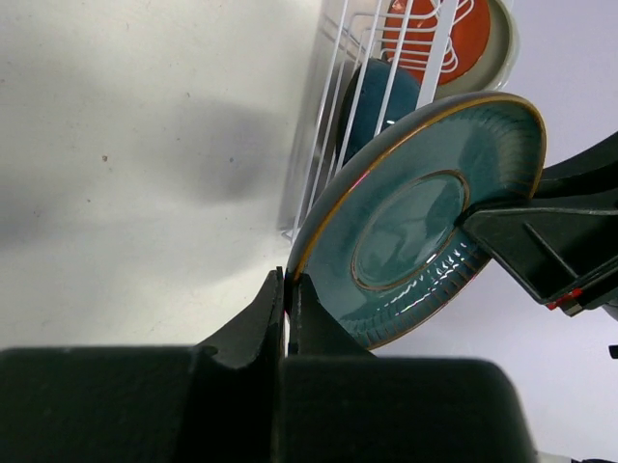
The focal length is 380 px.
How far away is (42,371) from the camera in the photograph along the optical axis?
33mm

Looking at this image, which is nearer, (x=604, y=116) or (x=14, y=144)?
(x=14, y=144)

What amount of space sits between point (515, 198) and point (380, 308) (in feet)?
0.302

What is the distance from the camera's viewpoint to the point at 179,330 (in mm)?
279

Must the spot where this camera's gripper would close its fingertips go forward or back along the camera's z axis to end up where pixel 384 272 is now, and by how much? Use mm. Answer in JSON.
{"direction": "forward", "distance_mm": 47}

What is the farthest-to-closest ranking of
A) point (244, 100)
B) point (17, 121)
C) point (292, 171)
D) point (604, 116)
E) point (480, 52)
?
point (604, 116), point (480, 52), point (292, 171), point (244, 100), point (17, 121)

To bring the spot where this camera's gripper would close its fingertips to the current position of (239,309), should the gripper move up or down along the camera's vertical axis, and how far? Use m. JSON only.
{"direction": "down", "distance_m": 0.051}

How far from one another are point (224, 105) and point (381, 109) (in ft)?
0.467

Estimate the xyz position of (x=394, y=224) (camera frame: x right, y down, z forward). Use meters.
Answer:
(0.041, -0.005, 0.178)

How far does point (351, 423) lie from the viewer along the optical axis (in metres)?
0.030

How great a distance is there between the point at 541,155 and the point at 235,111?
0.623 ft

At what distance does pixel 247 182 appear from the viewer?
0.985 feet

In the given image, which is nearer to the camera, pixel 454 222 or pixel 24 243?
pixel 24 243

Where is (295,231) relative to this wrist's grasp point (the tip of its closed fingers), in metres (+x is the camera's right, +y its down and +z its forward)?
(-0.006, -0.021, 0.239)

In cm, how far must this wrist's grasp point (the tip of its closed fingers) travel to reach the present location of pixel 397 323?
9.5

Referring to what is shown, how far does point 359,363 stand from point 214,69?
0.242 m

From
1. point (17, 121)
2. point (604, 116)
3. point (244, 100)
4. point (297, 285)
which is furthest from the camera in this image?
point (604, 116)

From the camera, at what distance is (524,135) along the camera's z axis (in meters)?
0.167

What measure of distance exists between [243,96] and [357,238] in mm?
157

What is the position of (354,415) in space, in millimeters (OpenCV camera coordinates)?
(4, 15, 30)

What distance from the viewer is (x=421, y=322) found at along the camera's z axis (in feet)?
0.728

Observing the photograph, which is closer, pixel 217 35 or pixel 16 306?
pixel 16 306

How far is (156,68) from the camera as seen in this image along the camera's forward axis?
0.662ft

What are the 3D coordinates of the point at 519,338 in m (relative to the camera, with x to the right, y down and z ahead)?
(0.399, 0.197, 0.707)

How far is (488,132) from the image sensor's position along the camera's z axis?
0.528ft

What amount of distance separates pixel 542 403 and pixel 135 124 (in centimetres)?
82.7

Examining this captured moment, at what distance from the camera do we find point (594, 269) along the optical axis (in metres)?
0.199
